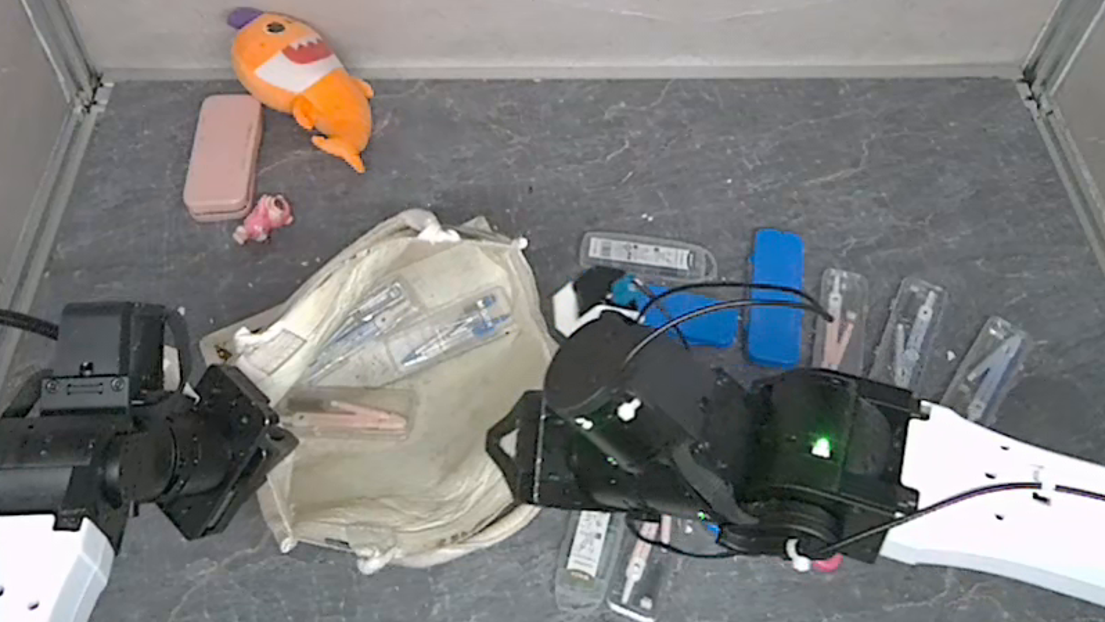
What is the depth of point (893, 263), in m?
1.065
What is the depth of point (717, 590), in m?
0.848
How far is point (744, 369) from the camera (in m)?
0.980
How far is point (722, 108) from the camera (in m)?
1.207
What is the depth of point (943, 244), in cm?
107.9
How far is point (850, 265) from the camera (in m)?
1.057
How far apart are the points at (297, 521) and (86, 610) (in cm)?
25.4
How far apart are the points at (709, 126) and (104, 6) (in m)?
0.728
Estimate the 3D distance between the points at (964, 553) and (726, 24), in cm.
83.8
